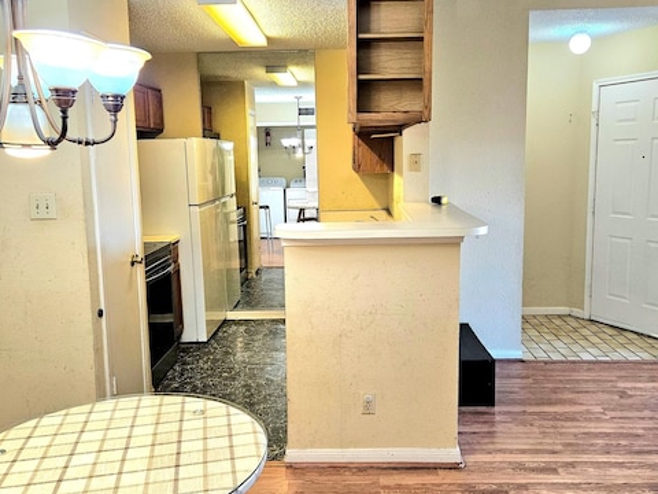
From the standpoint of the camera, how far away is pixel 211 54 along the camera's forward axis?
4.63 metres

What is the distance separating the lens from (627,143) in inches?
163

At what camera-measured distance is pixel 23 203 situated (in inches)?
94.9

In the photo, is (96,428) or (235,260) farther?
(235,260)

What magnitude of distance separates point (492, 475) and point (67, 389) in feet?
6.58

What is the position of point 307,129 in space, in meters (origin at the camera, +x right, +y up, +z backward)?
(-0.37, 2.09, -9.38)

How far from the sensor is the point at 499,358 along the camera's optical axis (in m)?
3.75

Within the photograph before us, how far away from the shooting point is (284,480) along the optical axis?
7.86 feet

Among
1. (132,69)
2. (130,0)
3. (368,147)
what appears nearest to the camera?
(132,69)

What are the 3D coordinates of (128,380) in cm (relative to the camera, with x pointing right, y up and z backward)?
(-109, -73, -292)

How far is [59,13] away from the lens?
228 cm

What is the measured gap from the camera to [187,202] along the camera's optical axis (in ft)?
13.4

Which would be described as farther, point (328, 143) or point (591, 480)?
point (328, 143)

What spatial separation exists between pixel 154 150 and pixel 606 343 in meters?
3.75

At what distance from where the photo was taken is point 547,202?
183 inches

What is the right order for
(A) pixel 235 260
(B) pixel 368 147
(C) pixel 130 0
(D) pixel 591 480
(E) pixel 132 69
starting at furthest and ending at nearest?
1. (A) pixel 235 260
2. (B) pixel 368 147
3. (C) pixel 130 0
4. (D) pixel 591 480
5. (E) pixel 132 69

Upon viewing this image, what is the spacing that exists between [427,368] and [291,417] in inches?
26.5

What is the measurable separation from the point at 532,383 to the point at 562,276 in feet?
5.61

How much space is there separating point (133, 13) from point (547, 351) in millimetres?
3628

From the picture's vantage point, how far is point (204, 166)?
4.20 m

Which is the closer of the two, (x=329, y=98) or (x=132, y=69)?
(x=132, y=69)

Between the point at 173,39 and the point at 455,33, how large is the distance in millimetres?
2088

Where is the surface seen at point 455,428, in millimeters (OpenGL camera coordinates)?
(592, -846, -2472)
